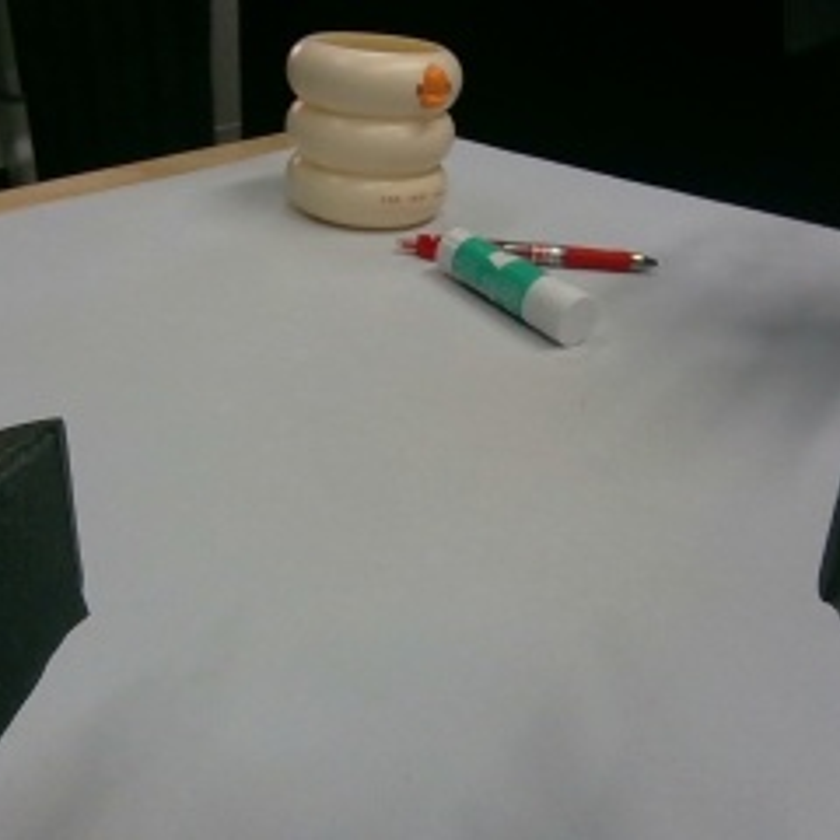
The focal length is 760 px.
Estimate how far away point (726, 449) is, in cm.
29.3
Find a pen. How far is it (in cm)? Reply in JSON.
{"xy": [572, 257], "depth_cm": 43.8}
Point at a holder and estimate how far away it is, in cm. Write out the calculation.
Position in the image: (372, 134)
Opposite edges: (288, 131), (453, 131)
Apparent size = 453 − 288 = 165 px
Real size ≈ 9.8 cm
Distance = focal length × real size / apparent size = 760 × 9.8 / 165 = 45.1 cm
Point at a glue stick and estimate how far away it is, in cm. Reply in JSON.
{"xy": [519, 285], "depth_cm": 36.1}
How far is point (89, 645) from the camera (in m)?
0.19
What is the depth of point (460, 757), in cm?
17.5
